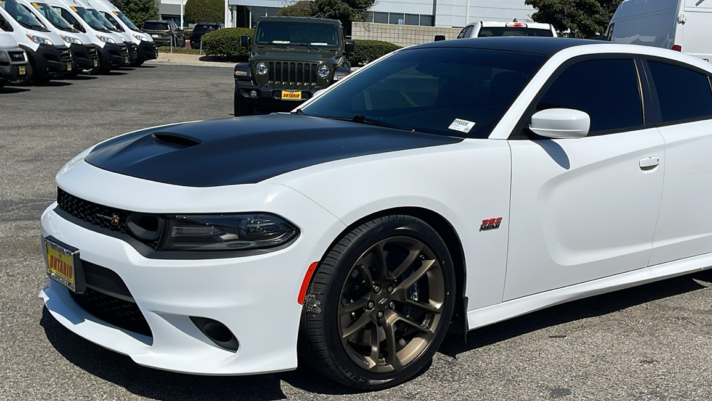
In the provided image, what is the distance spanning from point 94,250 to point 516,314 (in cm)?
200

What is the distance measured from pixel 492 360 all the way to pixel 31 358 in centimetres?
217

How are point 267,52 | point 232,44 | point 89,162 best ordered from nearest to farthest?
point 89,162, point 267,52, point 232,44

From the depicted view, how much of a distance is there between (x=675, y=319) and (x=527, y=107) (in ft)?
5.41

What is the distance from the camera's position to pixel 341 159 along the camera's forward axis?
360 centimetres

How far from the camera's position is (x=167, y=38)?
4512 cm

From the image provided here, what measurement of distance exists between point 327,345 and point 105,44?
23962mm

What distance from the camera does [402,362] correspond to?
376 cm

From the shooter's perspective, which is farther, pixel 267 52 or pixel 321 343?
pixel 267 52

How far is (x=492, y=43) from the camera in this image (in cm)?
493

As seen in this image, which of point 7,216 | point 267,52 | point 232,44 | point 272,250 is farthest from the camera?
point 232,44

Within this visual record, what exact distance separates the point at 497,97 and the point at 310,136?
1.01 m

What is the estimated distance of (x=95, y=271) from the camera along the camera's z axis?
348cm

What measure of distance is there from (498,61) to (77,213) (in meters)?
2.31

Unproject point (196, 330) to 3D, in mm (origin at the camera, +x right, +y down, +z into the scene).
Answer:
(-624, 510, 3359)

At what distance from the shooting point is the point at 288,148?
3.79 metres

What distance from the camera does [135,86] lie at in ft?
72.5

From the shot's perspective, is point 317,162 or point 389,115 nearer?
point 317,162

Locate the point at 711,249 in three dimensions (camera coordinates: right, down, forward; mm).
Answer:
(2207, 304, 5170)

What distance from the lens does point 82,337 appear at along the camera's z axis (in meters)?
3.69

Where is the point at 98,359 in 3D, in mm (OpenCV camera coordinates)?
(-1183, 733, 3948)

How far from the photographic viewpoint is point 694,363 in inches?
165
